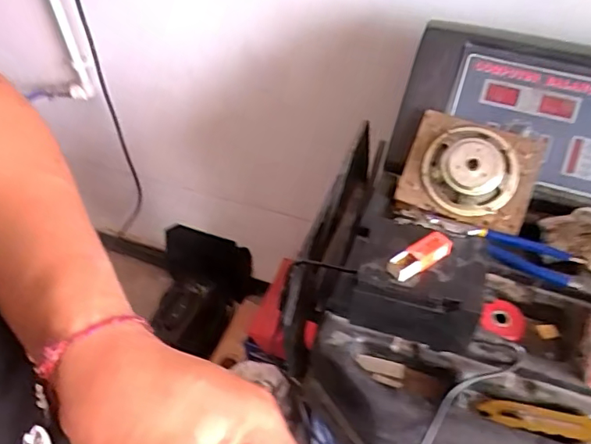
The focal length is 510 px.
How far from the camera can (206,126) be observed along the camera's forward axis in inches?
51.91

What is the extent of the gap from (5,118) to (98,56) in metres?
0.931

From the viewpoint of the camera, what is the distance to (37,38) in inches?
47.30

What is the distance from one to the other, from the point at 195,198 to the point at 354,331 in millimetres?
898

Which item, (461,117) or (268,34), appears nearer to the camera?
(461,117)

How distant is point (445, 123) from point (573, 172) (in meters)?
0.183

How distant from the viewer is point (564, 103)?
2.229 ft

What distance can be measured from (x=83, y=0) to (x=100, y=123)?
13.01 inches

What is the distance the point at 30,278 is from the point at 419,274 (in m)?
0.397

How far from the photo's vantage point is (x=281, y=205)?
135.3 cm

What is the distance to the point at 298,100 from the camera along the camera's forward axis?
1207 mm

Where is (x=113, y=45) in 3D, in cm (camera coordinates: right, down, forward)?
(-40.6, -39.4, 116.0)

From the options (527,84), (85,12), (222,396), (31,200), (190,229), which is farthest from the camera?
(190,229)

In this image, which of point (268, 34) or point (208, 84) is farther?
point (208, 84)

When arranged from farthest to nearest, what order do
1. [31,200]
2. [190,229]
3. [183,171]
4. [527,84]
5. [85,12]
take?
[190,229] → [183,171] → [85,12] → [527,84] → [31,200]

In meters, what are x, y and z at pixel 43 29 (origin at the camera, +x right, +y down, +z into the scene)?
(-0.570, -0.436, 1.181)

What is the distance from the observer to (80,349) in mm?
229

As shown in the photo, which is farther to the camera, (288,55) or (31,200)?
(288,55)

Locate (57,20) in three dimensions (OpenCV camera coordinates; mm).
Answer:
(-521, -441, 1142)

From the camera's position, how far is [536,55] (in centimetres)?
69.2

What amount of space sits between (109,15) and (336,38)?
1.637ft

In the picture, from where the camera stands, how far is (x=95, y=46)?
115.7 centimetres

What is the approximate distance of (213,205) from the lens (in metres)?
1.431
